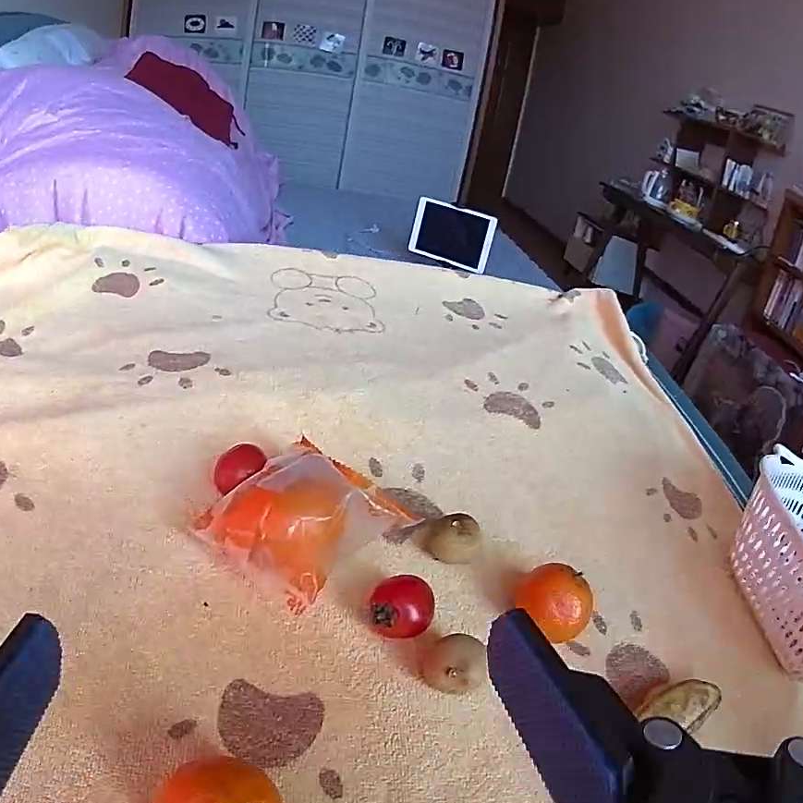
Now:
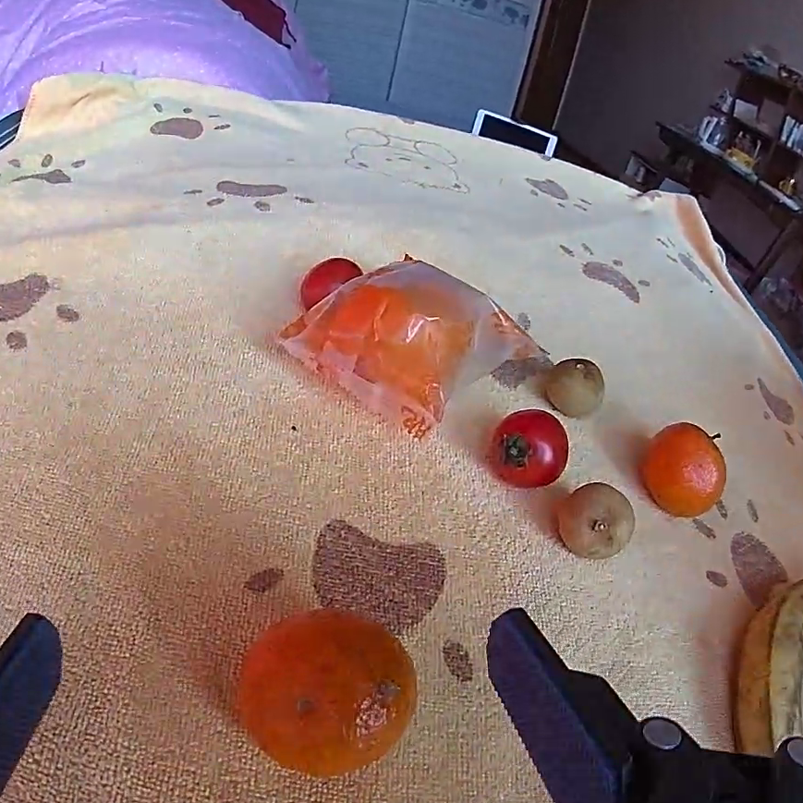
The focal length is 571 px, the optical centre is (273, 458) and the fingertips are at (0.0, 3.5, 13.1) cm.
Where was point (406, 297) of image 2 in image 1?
[285, 500]
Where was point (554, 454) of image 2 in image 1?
[420, 612]
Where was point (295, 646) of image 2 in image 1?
[193, 778]
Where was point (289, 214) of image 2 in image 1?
[209, 391]
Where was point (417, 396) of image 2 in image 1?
[295, 584]
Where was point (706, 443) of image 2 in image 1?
[571, 580]
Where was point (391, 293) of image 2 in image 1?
[274, 496]
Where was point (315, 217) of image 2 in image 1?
[231, 391]
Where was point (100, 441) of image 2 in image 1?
[56, 620]
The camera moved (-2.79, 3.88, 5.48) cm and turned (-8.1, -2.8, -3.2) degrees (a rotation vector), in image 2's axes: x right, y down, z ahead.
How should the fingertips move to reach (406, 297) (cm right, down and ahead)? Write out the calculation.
Same point in image 1: (285, 500)
Lens distortion: small
Corrected for the turn = (285, 500) rotated by (8.1, 2.8, 3.2) degrees = (313, 421)
Disparity in y = 421 − 297 = 124 px
Pixels from centre = 421 − 458 = -37 px
Depth = (focal length × move down − pixels from centre × move ahead) / disparity = (571 × 3.88 − (-37) × 5.48) / 124 = (2215.48 − (-202.76)) / 124 = 2418.24 / 124 = 19.5 cm
Right of the camera ≈ 4.7 cm
Down from the camera ≈ -5.8 cm
From the fingertips = (right, down, depth) − fingertips = (4.7, -5.8, 19.5) − (0.0, 3.5, 13.1) = (4.7, -9.3, 6.4) cm
Is that point where the fingertips would close? no
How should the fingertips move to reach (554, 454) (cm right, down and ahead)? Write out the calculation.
Same point in image 1: (420, 612)
Lens distortion: too large to triangulate
Depth ≈ 18.4 cm
Right of the camera ≈ 9.9 cm
Down from the camera ≈ -0.2 cm
From the fingertips = (right, down, depth) − fingertips = (9.9, -0.2, 18.4) − (0.0, 3.5, 13.1) = (9.9, -3.7, 5.3) cm
Is that point where the fingertips would close? no
